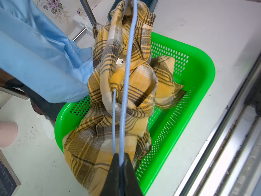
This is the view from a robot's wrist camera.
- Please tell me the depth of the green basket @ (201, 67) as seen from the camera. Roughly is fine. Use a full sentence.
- Measured from the camera, the green basket @ (201, 67) is 27 cm away.
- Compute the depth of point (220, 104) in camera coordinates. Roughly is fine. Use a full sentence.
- Point (220, 104) appears at a camera distance of 32 cm.
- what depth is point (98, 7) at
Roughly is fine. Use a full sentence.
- The depth of point (98, 7) is 58 cm.
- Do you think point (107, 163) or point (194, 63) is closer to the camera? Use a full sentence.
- Between point (107, 163) and point (194, 63), the one more in the foreground is point (107, 163).
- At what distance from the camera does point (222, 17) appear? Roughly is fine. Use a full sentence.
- The estimated depth of point (222, 17) from the camera is 41 cm.
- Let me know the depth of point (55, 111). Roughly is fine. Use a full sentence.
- Along the camera's viewing axis, point (55, 111) is 30 cm out.
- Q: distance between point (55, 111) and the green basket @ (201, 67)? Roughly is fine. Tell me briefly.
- Straight-line distance, point (55, 111) to the green basket @ (201, 67): 40 cm.
